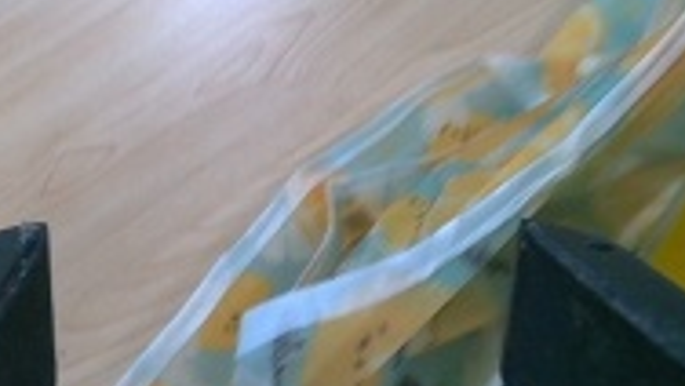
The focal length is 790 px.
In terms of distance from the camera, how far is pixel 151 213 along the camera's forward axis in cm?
26.2

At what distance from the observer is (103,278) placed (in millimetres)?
246

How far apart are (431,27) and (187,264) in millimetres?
137

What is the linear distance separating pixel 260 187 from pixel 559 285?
0.599ft

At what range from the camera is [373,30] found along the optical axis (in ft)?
1.039

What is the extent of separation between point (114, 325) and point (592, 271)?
17.6 cm

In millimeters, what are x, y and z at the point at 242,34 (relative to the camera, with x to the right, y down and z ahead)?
(-41, -63, 315)

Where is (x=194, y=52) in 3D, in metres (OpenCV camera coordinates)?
(-0.059, -0.055, 0.310)

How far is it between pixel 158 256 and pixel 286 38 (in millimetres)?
109

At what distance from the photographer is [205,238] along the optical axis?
0.256 meters

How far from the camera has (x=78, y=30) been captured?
318 millimetres

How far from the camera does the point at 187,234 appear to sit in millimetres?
257

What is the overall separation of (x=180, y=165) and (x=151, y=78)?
0.047 m

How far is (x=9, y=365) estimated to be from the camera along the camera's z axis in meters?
0.077

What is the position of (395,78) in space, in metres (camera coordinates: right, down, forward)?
(0.018, -0.042, 0.301)

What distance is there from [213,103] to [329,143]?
0.155 ft

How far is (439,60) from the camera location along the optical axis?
30.6cm

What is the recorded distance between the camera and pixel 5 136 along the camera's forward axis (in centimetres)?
28.3
